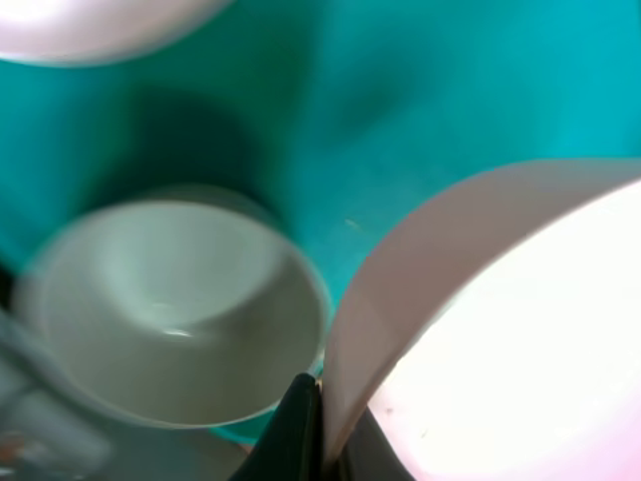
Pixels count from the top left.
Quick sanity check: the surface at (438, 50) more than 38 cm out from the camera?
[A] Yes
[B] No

B

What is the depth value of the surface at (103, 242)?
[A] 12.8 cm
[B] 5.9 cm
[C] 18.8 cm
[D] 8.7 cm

C

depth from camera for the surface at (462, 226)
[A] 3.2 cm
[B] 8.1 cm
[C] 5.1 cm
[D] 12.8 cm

B

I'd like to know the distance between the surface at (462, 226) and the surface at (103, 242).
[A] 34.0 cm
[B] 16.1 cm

B

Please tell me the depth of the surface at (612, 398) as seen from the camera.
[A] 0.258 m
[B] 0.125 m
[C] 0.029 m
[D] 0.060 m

B

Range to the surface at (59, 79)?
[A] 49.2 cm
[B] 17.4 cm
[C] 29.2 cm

B

